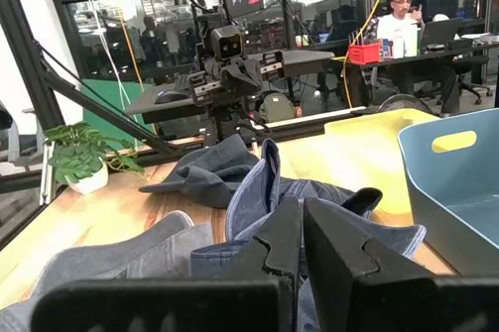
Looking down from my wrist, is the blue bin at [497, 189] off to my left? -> no
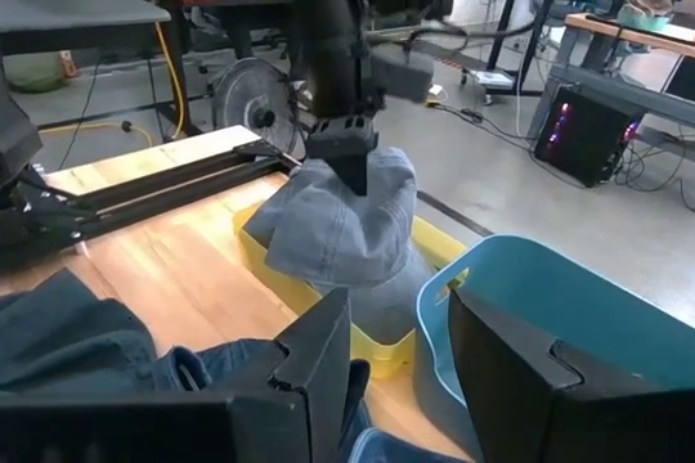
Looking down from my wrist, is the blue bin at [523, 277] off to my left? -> no
